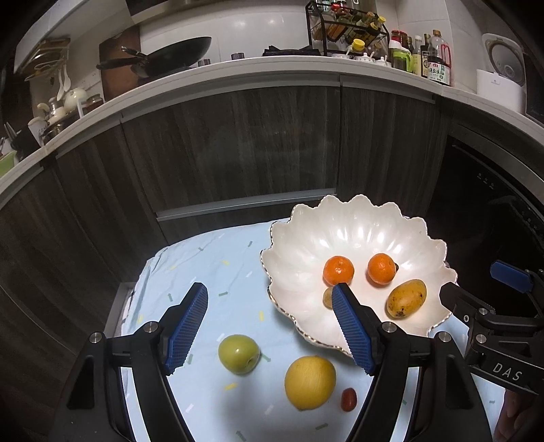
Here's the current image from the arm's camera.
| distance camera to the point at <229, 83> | 0.40 m |
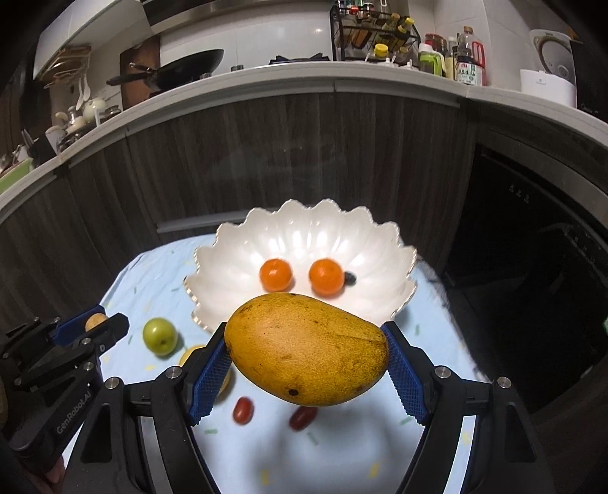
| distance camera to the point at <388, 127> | 0.50 m |
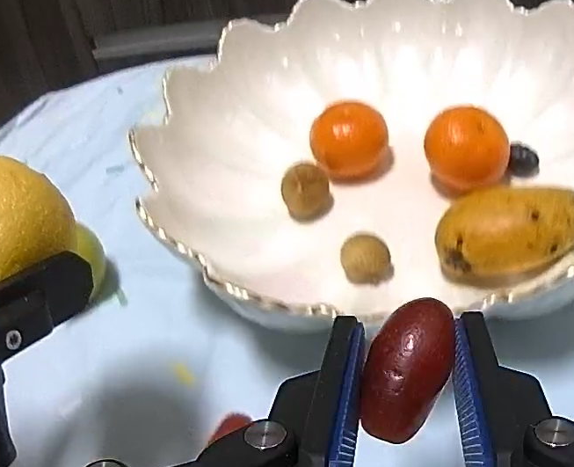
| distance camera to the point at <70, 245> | 0.16 m |
